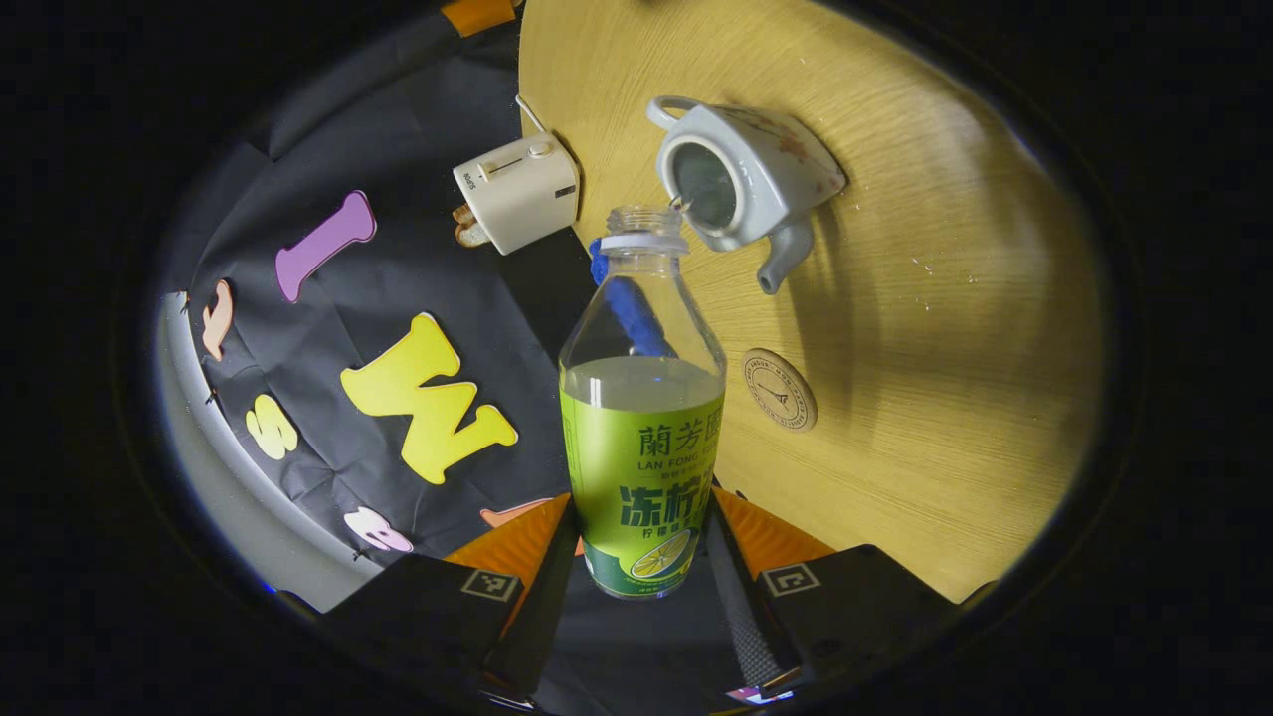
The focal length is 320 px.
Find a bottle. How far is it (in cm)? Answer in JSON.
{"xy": [642, 356], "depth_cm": 9.6}
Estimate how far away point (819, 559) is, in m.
0.068
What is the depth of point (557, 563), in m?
0.091
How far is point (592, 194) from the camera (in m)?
0.393
